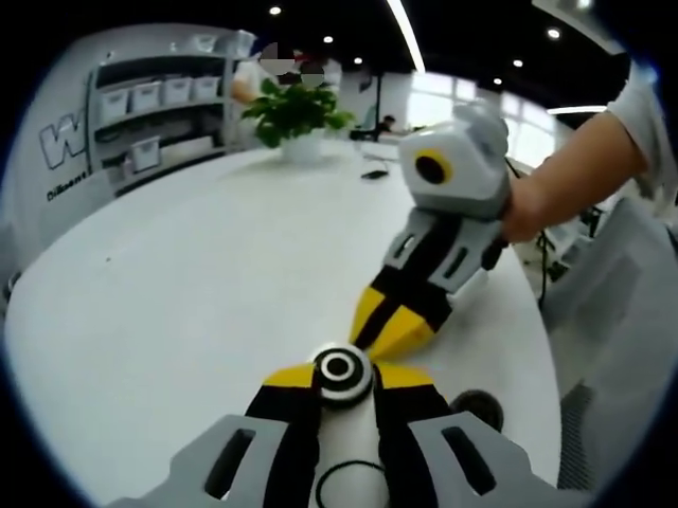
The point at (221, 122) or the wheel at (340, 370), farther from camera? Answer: the point at (221, 122)
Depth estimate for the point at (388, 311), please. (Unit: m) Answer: 0.156 m
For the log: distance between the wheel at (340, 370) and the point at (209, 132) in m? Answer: 2.969 m
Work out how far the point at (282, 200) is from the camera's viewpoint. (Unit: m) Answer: 0.402 m
